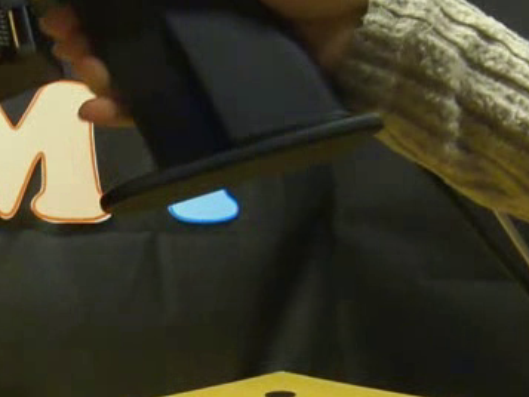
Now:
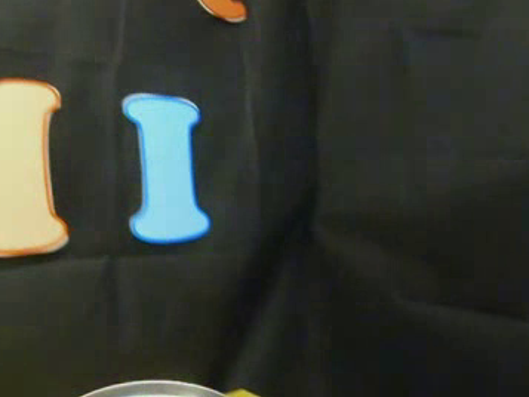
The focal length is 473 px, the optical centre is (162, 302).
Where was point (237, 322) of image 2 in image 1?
[272, 304]
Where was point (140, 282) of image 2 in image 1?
[179, 258]
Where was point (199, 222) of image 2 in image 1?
[229, 207]
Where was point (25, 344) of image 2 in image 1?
[75, 306]
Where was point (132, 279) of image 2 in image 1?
[172, 254]
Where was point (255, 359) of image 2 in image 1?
[293, 340]
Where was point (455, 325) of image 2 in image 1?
[477, 293]
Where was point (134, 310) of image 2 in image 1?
[175, 283]
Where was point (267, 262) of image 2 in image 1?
[295, 251]
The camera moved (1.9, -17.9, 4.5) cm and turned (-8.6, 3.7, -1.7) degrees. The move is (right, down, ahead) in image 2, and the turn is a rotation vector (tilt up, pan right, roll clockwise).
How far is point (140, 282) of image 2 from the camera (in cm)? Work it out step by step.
In image 1: (179, 258)
Lens distortion: too large to triangulate
Depth by eye ≈ 78.1 cm
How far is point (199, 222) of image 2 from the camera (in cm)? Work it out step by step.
In image 1: (229, 207)
Lens distortion: too large to triangulate
Depth by eye ≈ 83.5 cm
